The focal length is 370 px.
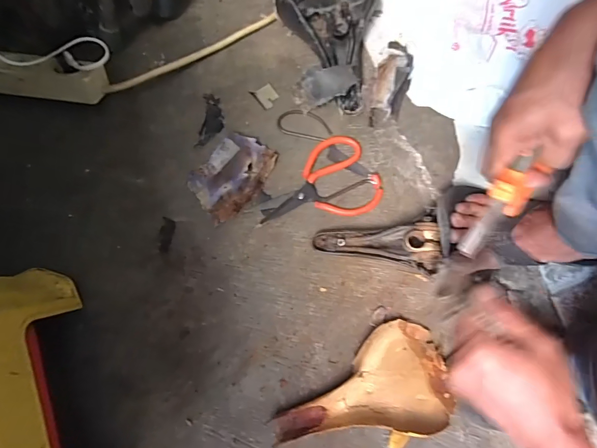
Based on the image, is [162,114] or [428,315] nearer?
[428,315]

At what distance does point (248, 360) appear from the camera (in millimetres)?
503

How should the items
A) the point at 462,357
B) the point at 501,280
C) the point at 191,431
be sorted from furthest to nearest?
the point at 501,280 > the point at 191,431 > the point at 462,357

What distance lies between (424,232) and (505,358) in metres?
0.21

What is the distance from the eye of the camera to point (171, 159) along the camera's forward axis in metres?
0.56

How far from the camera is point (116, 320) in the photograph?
1.691ft

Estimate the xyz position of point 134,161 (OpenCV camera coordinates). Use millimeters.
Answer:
(-250, -96, 562)

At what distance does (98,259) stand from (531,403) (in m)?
0.53

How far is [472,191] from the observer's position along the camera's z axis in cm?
52.8

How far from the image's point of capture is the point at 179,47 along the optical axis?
0.60 metres

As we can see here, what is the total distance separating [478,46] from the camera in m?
0.56

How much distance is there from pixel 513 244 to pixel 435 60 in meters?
0.31

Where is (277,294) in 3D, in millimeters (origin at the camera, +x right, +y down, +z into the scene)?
(-30, 100, 526)

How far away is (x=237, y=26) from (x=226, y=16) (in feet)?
0.08

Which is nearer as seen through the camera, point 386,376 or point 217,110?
point 386,376

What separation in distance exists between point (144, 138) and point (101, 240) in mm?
168

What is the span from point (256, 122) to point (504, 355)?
17.84 inches

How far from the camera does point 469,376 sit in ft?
1.01

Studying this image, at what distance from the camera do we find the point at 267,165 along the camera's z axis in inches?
22.04

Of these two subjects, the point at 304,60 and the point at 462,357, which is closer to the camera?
the point at 462,357

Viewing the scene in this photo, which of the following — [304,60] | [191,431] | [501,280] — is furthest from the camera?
[304,60]

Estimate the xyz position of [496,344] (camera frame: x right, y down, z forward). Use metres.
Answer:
(0.159, 0.097, 0.297)

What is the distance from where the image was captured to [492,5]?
1.913ft
